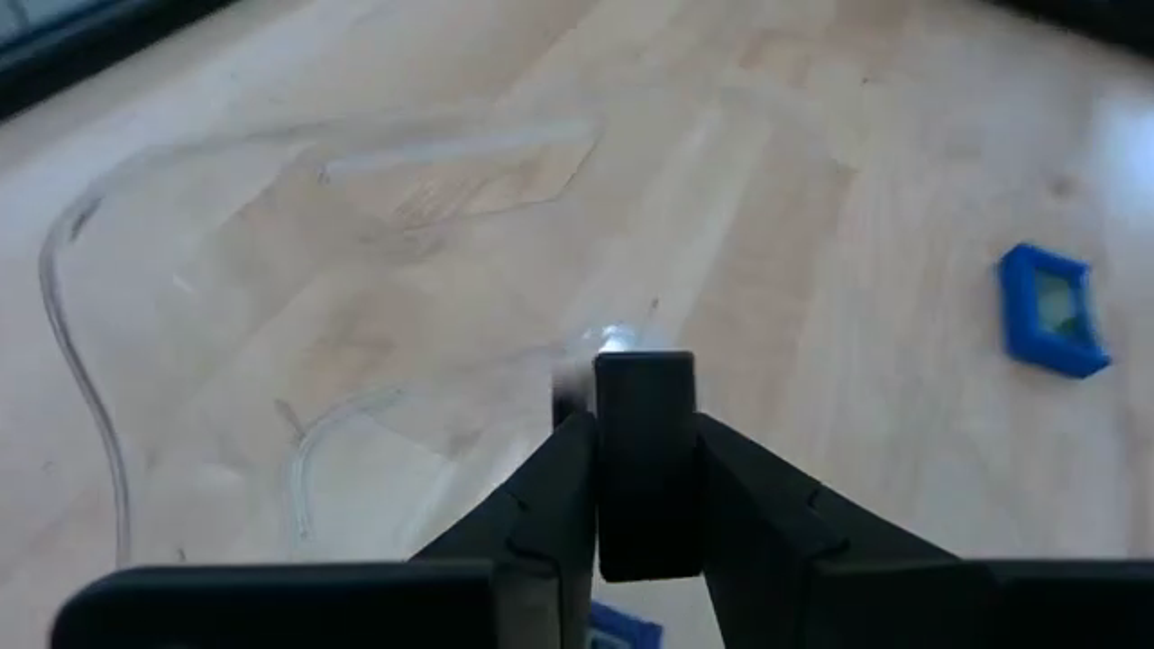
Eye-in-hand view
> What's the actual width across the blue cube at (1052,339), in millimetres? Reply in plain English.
The physical width of the blue cube at (1052,339) comes out to 39 mm.
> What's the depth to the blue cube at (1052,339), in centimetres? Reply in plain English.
In camera coordinates, the blue cube at (1052,339) has a depth of 25.4 cm.
